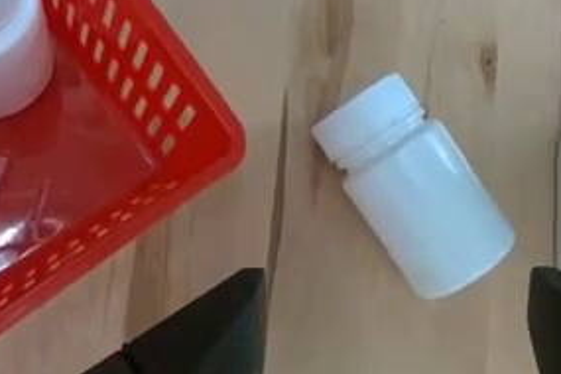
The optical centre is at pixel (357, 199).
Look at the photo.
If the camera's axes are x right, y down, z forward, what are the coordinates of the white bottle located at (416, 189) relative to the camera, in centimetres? (2.0, -0.1, 20.3)
